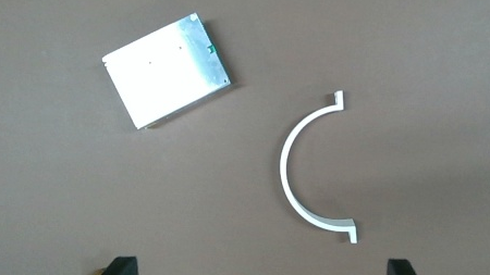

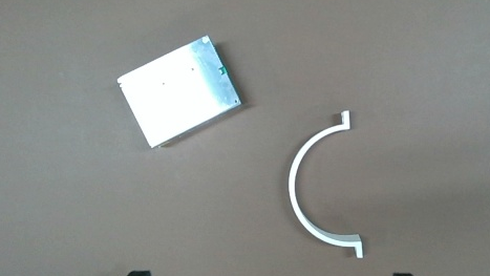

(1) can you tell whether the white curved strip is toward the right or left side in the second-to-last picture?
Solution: right
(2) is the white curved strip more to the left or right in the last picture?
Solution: right
